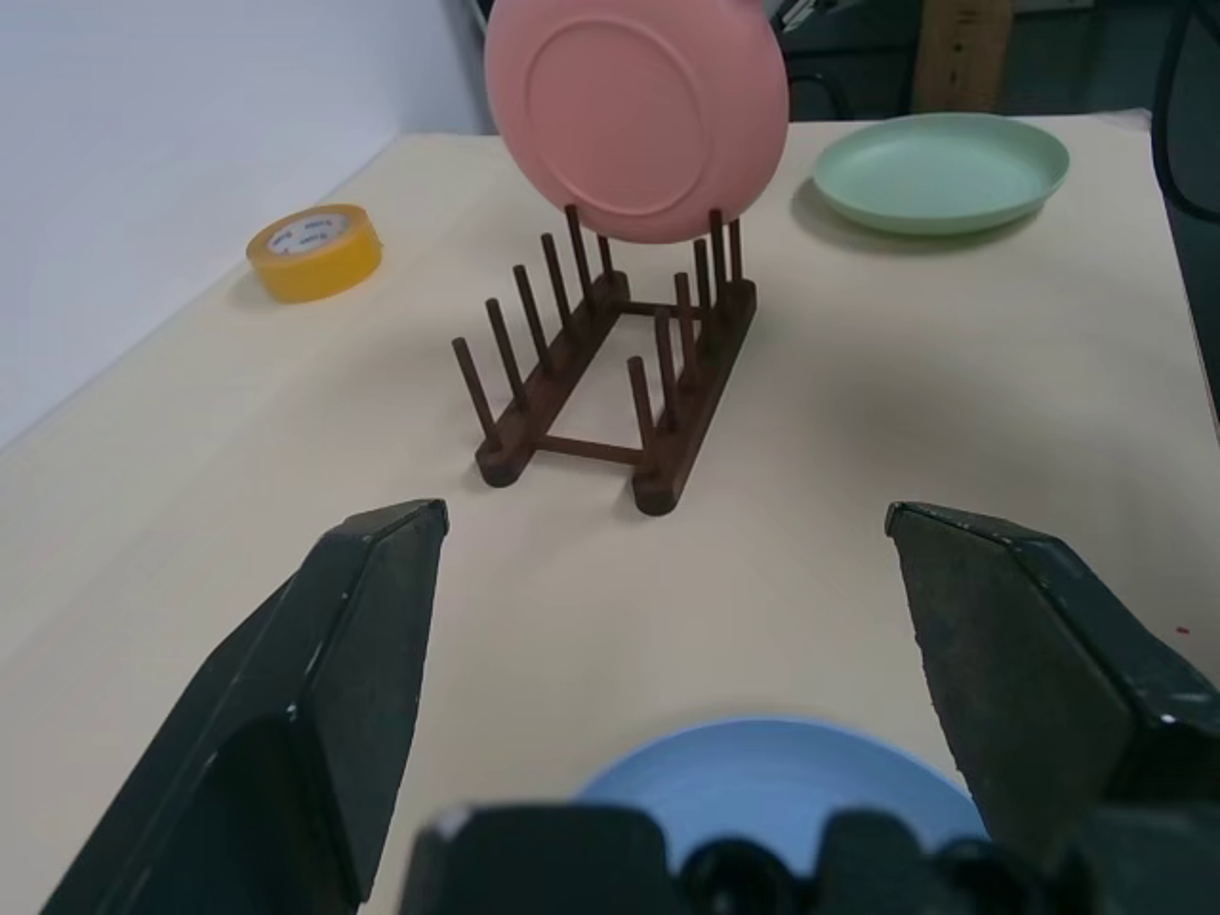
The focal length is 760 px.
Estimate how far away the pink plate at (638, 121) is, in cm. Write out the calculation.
Physical span: about 15.7 cm
Edge pixels: (496, 121), (786, 121)
Span in the image = 786 - 496 = 290 px
Distance = focal length * physical span / span in the image = 760 * 15.7 / 290 = 41.1 cm
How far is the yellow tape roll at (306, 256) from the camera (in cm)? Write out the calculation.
Physical span: about 10.1 cm
Edge pixels: (260, 278), (372, 227)
Span in the image = sqrt((372 - 260)^2 + (278 - 227)^2) = 123 px
Distance = focal length * physical span / span in the image = 760 * 10.1 / 123 = 62.4 cm
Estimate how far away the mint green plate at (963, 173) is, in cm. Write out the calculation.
Physical span: about 18.3 cm
Edge pixels: (813, 173), (1066, 173)
Span in the image = 1066 - 813 = 253 px
Distance = focal length * physical span / span in the image = 760 * 18.3 / 253 = 55.0 cm
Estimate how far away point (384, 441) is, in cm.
47.2
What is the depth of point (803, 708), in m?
0.305
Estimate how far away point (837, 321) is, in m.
0.487
